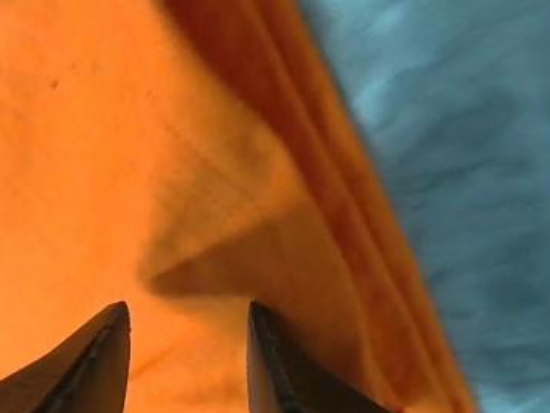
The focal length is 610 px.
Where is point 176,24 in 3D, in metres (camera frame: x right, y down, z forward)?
(-0.019, -0.034, 0.116)

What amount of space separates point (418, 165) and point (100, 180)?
0.073 m

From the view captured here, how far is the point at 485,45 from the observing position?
10.2 centimetres

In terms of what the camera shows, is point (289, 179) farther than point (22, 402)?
Yes

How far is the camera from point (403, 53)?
0.108 metres

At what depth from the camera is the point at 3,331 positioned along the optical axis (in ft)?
0.654

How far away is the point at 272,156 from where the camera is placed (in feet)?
0.397

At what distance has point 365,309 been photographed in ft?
0.424

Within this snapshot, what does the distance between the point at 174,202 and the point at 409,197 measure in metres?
0.050

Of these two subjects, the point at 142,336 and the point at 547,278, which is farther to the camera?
the point at 142,336

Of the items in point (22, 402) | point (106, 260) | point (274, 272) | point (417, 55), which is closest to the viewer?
point (22, 402)

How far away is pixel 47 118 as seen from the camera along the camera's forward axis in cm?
14.3

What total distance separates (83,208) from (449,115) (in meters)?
0.090

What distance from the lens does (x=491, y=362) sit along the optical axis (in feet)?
0.420

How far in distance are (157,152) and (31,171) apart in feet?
0.146

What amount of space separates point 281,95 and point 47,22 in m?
0.057

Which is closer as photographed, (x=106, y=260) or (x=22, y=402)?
(x=22, y=402)

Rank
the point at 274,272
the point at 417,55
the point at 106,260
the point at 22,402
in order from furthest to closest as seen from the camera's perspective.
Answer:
the point at 106,260, the point at 274,272, the point at 417,55, the point at 22,402

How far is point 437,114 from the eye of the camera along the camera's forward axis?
11.0 cm

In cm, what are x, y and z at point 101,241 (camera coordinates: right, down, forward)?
(-4.4, 0.9, 15.2)

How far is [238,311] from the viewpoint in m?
0.142

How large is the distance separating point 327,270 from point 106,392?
5.1 centimetres

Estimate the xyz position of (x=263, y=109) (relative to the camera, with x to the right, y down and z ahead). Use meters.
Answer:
(-0.002, -0.018, 0.118)
